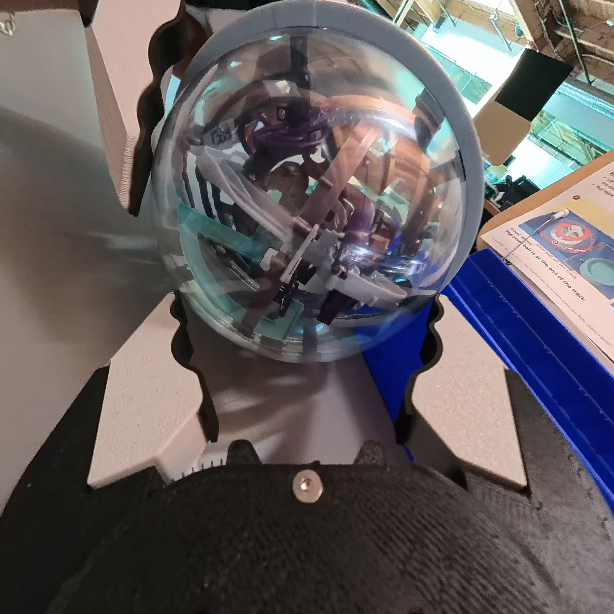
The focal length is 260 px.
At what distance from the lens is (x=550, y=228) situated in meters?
0.32

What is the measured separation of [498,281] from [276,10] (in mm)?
347

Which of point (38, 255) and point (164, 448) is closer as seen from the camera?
point (164, 448)

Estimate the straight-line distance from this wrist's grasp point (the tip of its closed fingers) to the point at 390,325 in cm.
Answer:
5.8

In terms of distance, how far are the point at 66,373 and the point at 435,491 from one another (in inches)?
6.29

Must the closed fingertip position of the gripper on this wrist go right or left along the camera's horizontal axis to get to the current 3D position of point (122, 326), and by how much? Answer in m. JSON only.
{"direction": "left", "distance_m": 0.108}

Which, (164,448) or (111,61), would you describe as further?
(111,61)

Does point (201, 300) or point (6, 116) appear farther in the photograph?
point (6, 116)

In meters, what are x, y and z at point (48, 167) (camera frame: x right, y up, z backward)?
(-0.191, 0.103, -0.190)

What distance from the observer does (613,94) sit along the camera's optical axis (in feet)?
15.39

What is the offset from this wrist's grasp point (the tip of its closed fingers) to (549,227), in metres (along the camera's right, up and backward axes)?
(0.306, 0.085, -0.172)

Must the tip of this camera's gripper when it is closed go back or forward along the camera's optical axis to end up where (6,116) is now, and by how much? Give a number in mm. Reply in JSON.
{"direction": "forward", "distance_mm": 45}

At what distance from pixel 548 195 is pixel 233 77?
0.43 m

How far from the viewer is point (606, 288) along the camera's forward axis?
0.28 metres

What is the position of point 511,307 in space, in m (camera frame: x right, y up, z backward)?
(0.243, -0.001, -0.306)

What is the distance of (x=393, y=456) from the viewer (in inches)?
7.57

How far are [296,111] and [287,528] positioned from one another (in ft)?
0.36

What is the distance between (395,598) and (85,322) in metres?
0.17

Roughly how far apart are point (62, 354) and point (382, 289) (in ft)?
0.51

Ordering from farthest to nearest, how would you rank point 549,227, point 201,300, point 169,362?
point 549,227 → point 201,300 → point 169,362

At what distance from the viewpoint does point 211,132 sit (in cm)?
8.9

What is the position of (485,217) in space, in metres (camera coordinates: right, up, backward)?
(1.062, 0.530, -1.529)

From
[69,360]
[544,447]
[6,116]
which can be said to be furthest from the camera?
[6,116]

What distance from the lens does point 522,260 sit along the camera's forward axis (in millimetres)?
314

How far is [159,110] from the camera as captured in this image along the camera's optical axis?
108 millimetres

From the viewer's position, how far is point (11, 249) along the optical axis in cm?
14.5

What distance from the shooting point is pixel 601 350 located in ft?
0.84
